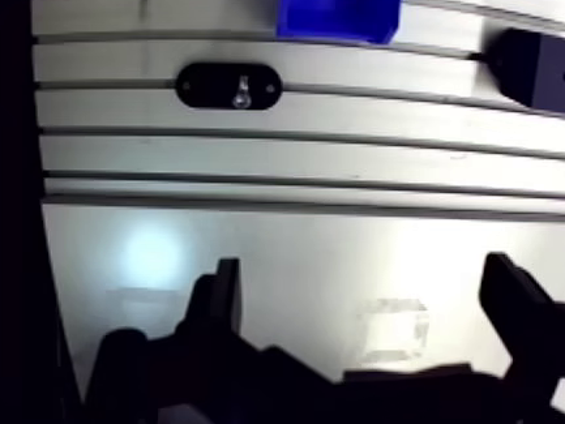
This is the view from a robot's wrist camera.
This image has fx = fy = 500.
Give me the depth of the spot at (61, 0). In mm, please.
around 439 millimeters
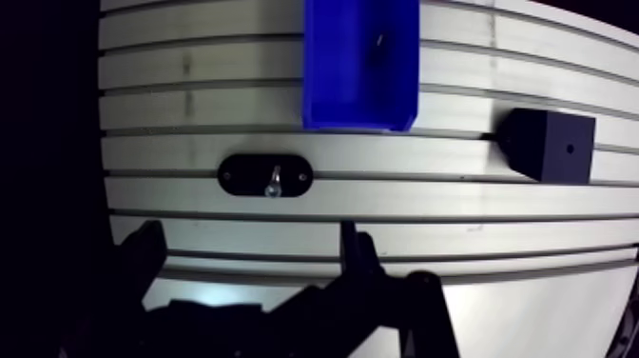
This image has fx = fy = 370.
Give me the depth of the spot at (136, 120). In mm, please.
around 385 millimeters
